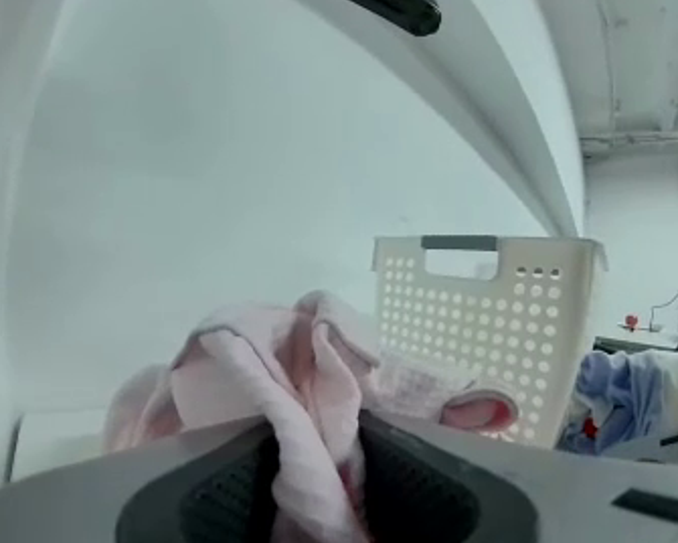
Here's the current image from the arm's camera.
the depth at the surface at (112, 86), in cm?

22.3 centimetres.

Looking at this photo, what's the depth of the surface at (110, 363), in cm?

24.6 centimetres.

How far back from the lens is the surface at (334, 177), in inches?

17.5 inches.

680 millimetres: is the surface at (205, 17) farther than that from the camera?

No.

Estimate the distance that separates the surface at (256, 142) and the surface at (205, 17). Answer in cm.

16.8 centimetres.

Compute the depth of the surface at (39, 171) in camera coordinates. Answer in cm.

18.9 centimetres.

